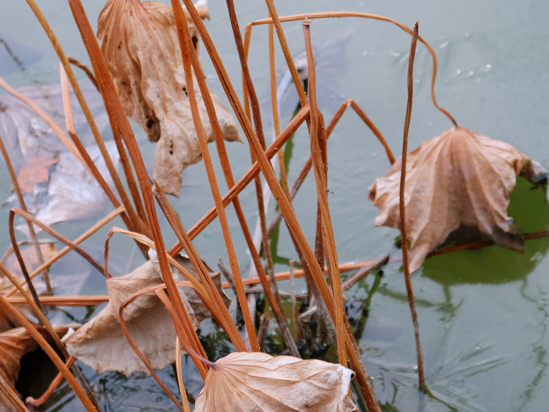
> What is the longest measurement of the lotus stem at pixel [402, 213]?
Approx. 0.456 m.
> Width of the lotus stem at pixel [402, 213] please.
Approx. 0.007 m.
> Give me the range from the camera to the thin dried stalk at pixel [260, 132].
Approx. 0.836 m.
